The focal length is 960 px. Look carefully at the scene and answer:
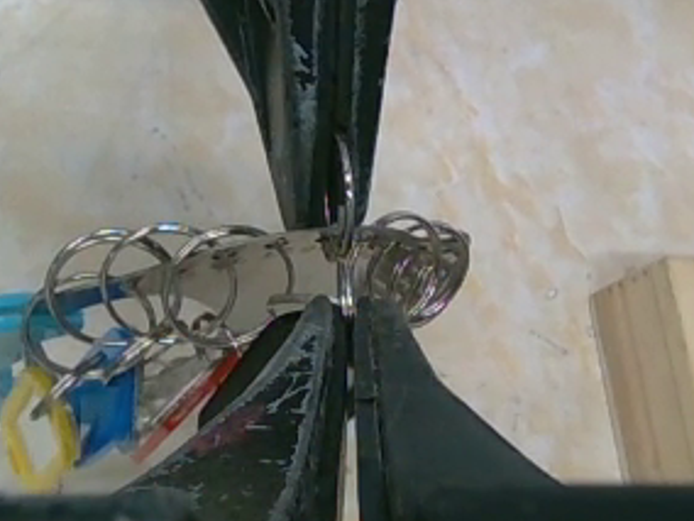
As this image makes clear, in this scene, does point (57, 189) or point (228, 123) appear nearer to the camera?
point (57, 189)

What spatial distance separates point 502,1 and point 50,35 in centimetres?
21.3

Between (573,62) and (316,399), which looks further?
(573,62)

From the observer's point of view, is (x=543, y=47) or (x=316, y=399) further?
(x=543, y=47)

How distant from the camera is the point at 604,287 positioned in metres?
0.417

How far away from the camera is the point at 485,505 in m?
0.035

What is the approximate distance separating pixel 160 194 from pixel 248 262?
7.72 inches

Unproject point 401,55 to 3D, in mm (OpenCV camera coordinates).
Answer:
(24, -90, 416)

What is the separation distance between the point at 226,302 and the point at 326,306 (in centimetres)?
2.9

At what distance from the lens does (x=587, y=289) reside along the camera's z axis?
16.27 inches

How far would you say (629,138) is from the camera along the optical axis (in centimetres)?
45.4

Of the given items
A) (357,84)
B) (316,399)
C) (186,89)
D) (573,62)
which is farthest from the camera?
(573,62)

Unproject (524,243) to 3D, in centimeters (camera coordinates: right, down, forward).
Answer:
(7.6, -0.8, 40.7)

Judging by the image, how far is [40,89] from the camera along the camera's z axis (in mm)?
345

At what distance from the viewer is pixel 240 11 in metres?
0.175

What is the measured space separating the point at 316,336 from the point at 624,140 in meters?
0.362

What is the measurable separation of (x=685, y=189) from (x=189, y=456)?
1.356 feet

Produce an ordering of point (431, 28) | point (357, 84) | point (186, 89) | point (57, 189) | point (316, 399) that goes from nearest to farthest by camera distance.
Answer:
point (316, 399) → point (357, 84) → point (57, 189) → point (186, 89) → point (431, 28)

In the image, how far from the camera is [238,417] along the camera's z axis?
9.8cm

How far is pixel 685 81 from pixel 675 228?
89 mm

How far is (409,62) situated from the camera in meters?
0.416

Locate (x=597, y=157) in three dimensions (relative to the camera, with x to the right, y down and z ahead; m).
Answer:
(0.117, -0.048, 0.442)

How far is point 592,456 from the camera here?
0.386 metres
